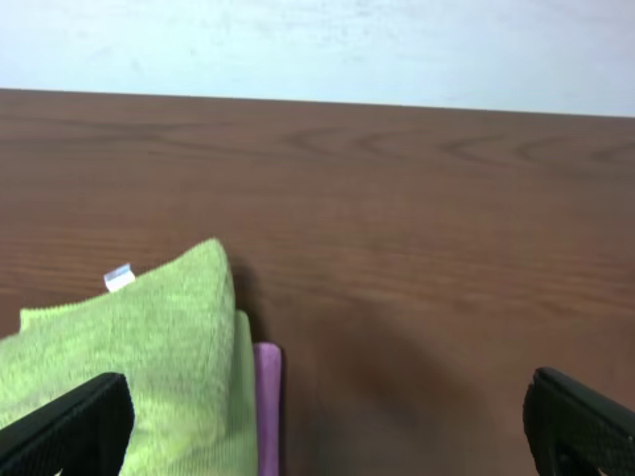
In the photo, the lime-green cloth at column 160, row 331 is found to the left of the gripper.
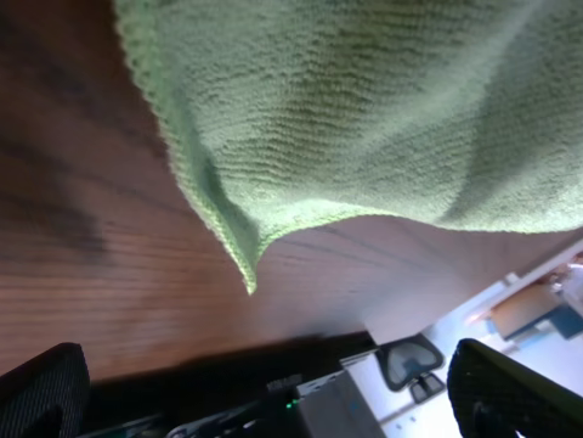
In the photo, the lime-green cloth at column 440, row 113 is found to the right of the gripper.
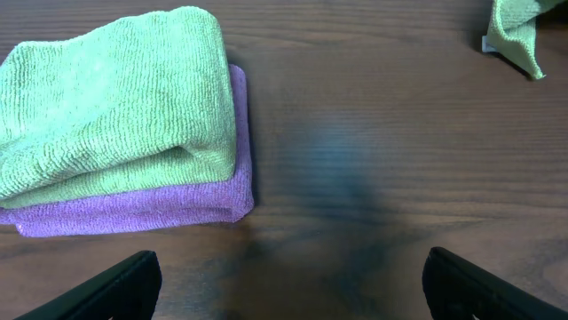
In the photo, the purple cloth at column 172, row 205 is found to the left of the gripper.
